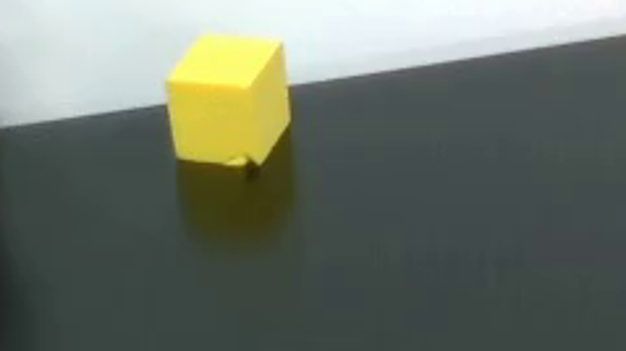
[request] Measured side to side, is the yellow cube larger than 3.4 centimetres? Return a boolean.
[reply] true
